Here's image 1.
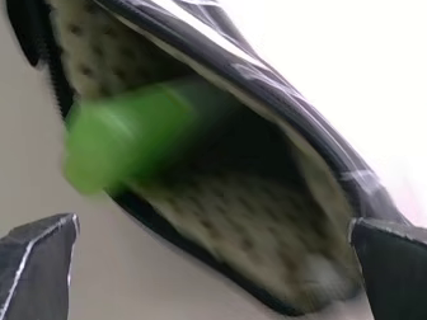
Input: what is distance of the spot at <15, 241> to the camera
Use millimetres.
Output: about 76 millimeters
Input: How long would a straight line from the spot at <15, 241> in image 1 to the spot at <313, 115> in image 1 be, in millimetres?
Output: about 83 millimeters
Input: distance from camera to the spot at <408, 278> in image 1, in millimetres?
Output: about 82 millimeters
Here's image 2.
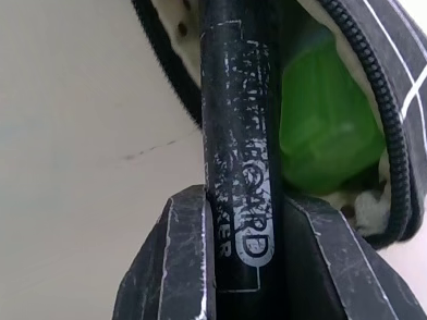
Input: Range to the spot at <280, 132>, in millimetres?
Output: about 97 millimeters
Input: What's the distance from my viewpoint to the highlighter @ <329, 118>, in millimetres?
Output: about 106 millimeters
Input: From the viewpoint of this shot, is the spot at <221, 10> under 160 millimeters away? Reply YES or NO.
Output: YES
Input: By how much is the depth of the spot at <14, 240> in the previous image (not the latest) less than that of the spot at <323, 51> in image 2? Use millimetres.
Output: 20 millimeters
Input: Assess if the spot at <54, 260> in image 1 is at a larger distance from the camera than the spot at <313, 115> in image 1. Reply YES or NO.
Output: NO
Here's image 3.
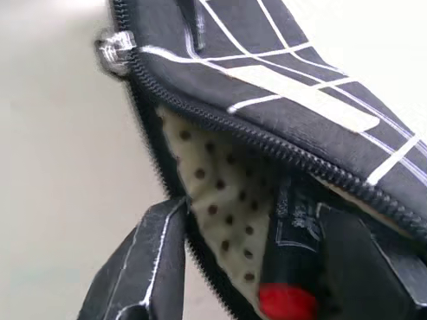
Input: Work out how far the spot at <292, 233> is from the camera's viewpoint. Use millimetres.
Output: about 96 millimeters
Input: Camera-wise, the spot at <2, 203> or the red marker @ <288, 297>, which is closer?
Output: the red marker @ <288, 297>
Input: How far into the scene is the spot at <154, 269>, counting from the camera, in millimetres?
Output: about 65 millimeters
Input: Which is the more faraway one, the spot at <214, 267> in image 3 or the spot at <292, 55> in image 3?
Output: the spot at <292, 55> in image 3
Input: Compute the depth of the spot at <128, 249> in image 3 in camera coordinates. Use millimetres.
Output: about 71 millimeters
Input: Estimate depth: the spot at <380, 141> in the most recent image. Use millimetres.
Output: about 82 millimeters
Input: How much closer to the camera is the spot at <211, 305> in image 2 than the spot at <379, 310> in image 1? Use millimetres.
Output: 32 millimeters
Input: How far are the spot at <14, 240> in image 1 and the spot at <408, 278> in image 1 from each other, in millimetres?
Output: about 63 millimeters
